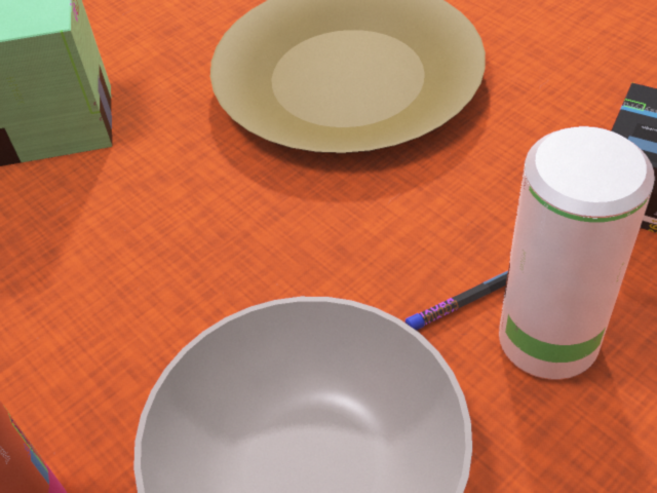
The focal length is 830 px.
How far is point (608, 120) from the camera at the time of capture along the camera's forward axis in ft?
1.840

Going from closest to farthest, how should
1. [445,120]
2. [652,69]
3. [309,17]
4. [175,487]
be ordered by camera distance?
[175,487] < [445,120] < [652,69] < [309,17]

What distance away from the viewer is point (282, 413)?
430 mm

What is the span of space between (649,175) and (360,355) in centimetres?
16.8

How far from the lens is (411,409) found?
0.413 m

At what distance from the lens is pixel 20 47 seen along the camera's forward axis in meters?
0.506

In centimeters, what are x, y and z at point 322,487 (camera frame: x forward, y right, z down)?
(40.3, -0.3, 11.6)

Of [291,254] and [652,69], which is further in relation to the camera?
[652,69]

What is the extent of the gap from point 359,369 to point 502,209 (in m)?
0.152

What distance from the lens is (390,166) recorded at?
0.546 meters

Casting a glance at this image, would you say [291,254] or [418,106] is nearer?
[291,254]

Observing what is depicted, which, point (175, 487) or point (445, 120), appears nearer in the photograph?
point (175, 487)

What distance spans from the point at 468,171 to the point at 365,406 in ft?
0.610

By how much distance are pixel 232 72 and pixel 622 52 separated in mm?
283

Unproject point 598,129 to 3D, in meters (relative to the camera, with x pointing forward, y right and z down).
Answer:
(0.362, 0.117, -0.051)

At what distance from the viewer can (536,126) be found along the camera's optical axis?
0.562 metres

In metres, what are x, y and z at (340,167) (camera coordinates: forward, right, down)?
(0.549, 0.008, -0.052)

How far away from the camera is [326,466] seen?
0.410 metres

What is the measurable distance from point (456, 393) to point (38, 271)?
0.887ft

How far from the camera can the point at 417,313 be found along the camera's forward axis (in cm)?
46.1

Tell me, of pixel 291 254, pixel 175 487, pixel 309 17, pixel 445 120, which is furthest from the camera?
pixel 309 17

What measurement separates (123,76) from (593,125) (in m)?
0.342

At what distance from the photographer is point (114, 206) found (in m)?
0.540
